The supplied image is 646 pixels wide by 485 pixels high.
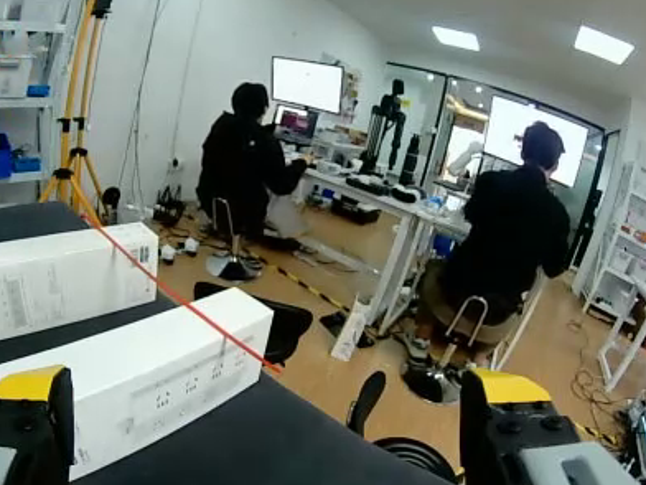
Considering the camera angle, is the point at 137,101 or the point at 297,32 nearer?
the point at 137,101

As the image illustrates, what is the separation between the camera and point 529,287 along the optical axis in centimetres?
130.0

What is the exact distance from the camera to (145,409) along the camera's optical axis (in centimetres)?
24.7

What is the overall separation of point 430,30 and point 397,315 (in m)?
3.822

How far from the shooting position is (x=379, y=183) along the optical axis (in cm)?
191.5

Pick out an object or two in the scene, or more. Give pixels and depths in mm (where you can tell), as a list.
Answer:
- boxes [134, 373]: 226 mm
- tape [183, 299]

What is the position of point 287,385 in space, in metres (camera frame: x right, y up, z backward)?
(-0.140, -0.634, -1.448)

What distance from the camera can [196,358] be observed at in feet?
0.925

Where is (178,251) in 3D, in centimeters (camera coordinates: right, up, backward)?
(-94.3, -6.6, -214.8)

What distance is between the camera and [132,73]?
2.105 meters

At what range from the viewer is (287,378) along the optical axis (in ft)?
4.870

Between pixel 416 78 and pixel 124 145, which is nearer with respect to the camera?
pixel 124 145

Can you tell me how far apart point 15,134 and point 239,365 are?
7.595 ft

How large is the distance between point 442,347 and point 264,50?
315.5 centimetres

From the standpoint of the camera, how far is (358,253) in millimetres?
3143

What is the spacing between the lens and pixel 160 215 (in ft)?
8.263

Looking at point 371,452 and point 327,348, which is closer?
point 371,452

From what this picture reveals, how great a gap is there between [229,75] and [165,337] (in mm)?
3227
